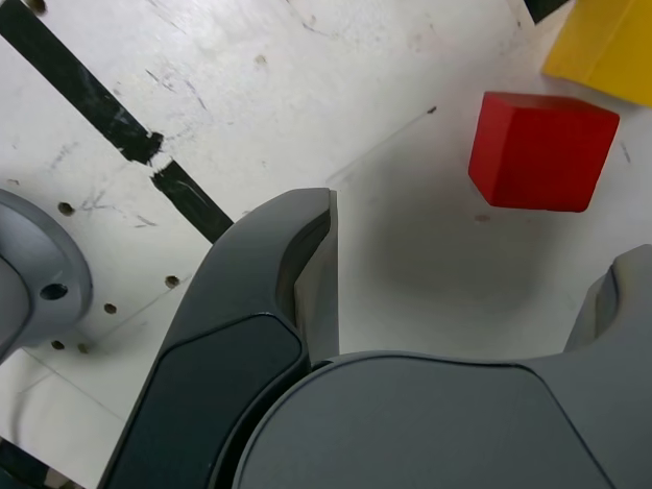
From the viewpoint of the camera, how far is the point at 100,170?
0.710 ft

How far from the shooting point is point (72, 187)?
222 millimetres

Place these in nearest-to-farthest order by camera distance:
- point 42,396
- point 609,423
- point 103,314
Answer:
point 609,423 < point 103,314 < point 42,396

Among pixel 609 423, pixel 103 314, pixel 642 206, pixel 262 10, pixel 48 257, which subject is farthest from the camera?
pixel 103 314

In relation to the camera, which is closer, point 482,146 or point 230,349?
point 230,349

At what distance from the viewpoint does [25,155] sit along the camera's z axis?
0.215 m

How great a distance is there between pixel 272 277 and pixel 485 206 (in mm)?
159

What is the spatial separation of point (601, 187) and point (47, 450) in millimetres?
452

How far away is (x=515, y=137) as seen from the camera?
156mm

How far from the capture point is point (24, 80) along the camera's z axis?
0.643ft

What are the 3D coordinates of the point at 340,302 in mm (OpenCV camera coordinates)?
(9, 35, 246)

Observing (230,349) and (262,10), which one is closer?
(230,349)

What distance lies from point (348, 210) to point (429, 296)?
72mm

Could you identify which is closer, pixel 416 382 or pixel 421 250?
pixel 416 382

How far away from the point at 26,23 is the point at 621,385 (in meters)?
0.251

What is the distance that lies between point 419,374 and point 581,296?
213 millimetres

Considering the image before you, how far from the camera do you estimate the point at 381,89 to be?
18.7cm

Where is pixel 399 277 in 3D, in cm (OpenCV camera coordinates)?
(4.2, 1.9, 23.5)

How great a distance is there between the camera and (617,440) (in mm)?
53

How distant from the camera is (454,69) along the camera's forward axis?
0.594 feet

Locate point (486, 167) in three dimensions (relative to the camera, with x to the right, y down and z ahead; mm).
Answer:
(70, -34, 178)

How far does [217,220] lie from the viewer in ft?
0.743

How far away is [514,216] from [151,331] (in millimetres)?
233
